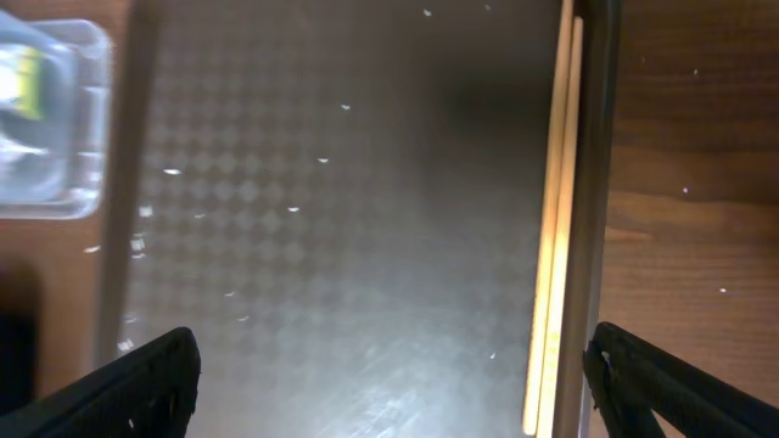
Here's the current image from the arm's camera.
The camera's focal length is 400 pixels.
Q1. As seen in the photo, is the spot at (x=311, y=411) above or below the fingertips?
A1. below

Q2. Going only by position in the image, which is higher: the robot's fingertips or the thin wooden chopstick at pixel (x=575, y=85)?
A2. the thin wooden chopstick at pixel (x=575, y=85)

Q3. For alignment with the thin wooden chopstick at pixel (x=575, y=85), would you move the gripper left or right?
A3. right

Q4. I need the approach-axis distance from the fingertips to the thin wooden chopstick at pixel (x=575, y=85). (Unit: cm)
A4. 15.1 cm

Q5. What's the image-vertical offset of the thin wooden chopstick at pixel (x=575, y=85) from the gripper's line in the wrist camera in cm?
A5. up by 4.8 cm

